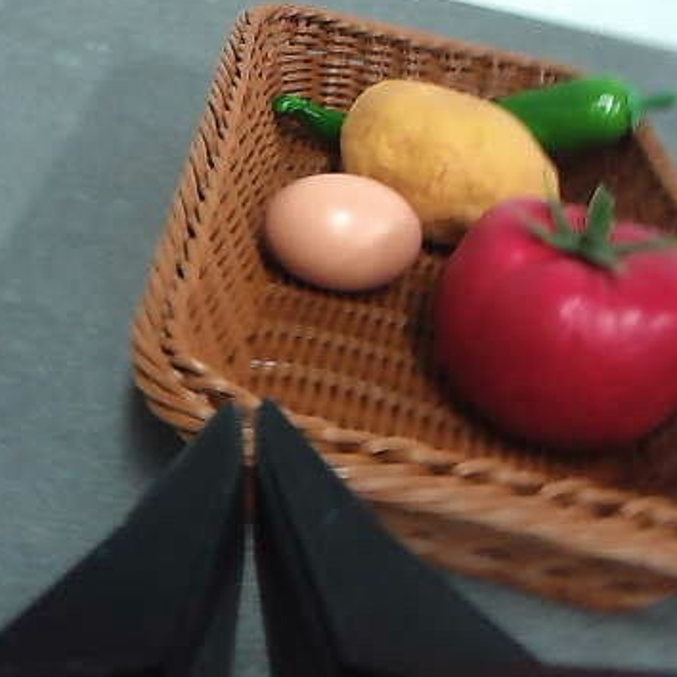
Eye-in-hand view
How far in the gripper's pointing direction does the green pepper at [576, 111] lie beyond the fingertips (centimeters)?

Around 27.1 centimeters.

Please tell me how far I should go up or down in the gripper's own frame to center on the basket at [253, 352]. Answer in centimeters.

Down: 7.3 centimeters.

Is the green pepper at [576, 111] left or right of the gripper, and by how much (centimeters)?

Right: 14.3 centimeters.

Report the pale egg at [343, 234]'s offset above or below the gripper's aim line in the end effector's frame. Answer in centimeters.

Down: 4.2 centimeters.

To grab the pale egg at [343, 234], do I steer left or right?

Right.

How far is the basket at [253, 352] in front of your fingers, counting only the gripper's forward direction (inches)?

Around 6.0 inches.

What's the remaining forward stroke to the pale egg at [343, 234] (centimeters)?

Around 18.1 centimeters.

